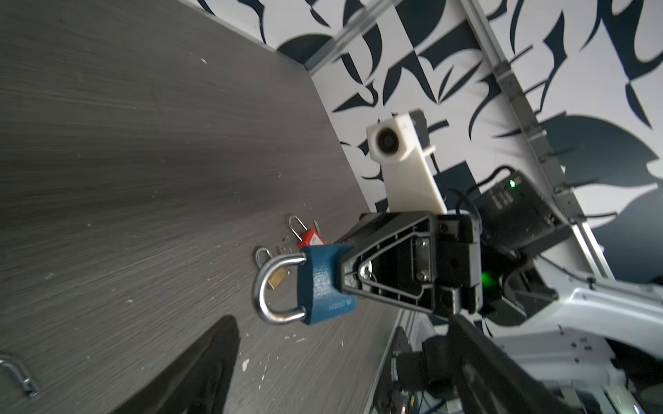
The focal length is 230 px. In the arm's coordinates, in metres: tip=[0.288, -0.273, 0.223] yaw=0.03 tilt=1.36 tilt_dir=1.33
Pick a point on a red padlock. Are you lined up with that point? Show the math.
Red padlock: at (309, 232)
Spot straight below the gripper: (135, 385)
Gap right in the picture ≈ 0.151 m
Gap up in the picture ≈ 0.215 m
Picture right, in the arm's axes = (cos(yaw), sin(yaw)) = (cos(0.03), sin(0.03)) = (1.000, 0.030)
Picture up, in the arm's axes = (-sin(yaw), cos(yaw)) = (-0.030, 1.000)
Move = gap right × picture right + gap up × picture up = 0.151 × (1.000, 0.030) + 0.215 × (-0.030, 1.000) = (0.145, 0.220) m
Target = tip + move = (0.288, -0.273) + (0.145, 0.220) = (0.433, -0.053) m
Distance to move = √(0.145² + 0.220²) = 0.263 m
Lined up (within 0.02 m)? 0.263 ≥ 0.02, so no
